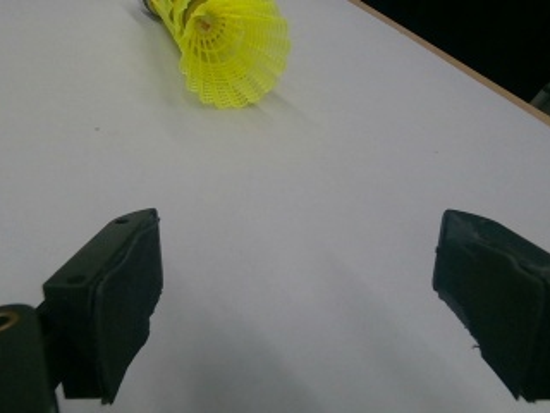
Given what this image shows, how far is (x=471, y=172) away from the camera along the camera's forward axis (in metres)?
0.251

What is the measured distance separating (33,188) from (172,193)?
0.179ft

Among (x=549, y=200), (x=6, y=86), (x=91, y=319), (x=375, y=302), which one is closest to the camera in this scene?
(x=91, y=319)

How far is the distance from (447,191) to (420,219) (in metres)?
0.040

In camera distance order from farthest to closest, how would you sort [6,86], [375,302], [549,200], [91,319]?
[549,200] > [6,86] > [375,302] > [91,319]

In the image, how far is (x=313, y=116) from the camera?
0.796 ft

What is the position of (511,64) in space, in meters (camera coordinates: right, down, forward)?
(0.882, -0.530, 1.408)

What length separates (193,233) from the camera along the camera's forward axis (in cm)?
15.3

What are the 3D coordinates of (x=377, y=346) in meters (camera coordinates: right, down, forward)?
(0.039, 0.053, 0.142)

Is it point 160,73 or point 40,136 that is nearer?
point 40,136

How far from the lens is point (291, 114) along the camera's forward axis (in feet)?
0.774

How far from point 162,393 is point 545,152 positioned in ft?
1.102

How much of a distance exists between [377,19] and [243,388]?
42.8 centimetres

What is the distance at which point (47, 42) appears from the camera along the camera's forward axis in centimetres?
21.4

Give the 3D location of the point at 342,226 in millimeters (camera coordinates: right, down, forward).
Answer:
(33, 10, 181)

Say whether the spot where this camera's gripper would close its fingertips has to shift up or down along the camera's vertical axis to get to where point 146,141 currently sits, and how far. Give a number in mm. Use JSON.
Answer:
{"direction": "up", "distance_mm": 40}

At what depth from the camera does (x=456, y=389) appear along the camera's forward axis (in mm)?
140

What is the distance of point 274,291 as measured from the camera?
5.75 inches

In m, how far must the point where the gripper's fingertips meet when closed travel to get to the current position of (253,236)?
0.051

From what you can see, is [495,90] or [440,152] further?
[495,90]

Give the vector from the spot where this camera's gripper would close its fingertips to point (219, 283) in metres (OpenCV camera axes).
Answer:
(-0.027, 0.021, 0.029)

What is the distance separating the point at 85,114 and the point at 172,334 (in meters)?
0.123

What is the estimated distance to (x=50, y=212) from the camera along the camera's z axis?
0.141m

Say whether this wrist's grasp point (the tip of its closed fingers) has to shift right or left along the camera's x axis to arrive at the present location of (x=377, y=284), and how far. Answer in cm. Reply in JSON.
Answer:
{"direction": "right", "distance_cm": 3.8}

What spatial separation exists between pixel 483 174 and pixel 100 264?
0.841 ft

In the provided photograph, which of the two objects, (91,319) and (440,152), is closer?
(91,319)

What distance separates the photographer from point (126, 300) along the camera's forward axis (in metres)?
0.074
